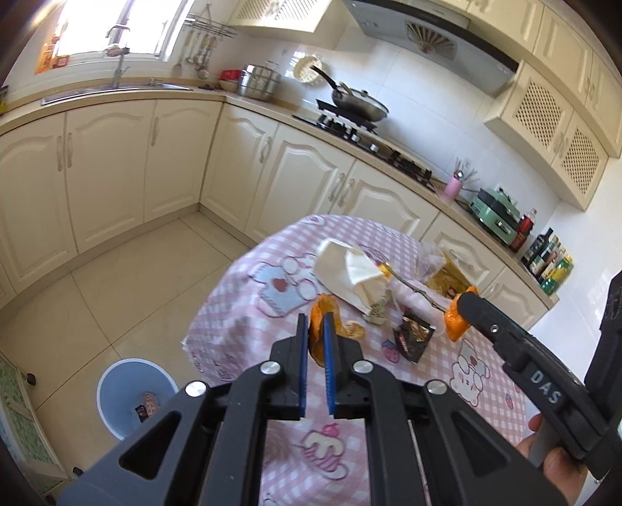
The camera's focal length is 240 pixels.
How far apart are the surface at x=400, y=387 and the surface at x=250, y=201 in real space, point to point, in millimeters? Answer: The surface at x=250, y=201 lies at a distance from the surface at x=400, y=387 of about 1287 millimetres.
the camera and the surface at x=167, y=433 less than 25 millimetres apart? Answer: no
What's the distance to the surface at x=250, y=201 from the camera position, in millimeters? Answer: In this image, the depth of the surface at x=250, y=201 is roughly 1245 millimetres.
